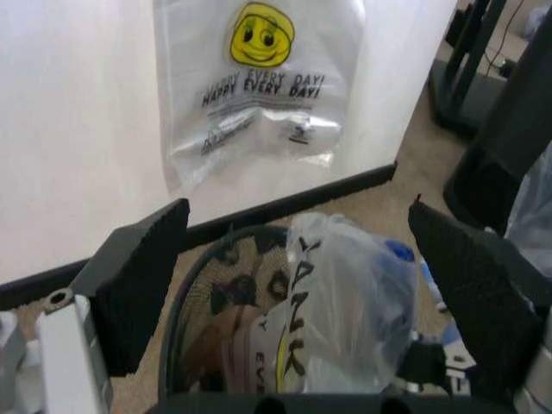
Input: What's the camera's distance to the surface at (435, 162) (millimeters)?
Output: 994
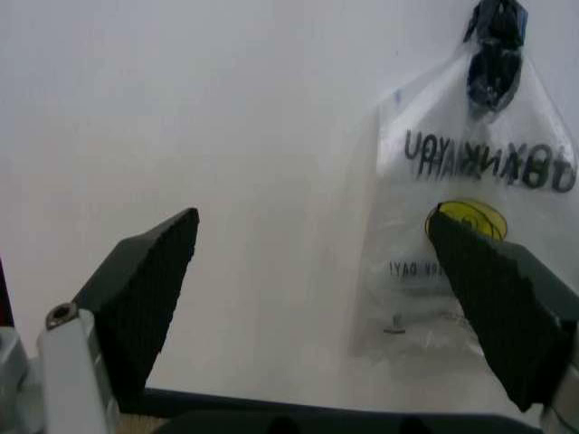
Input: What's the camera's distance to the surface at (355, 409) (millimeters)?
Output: 578
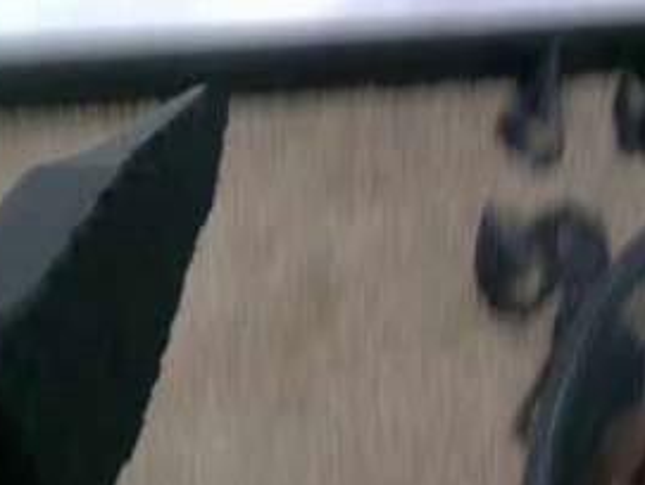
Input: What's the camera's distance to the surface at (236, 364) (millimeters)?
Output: 529
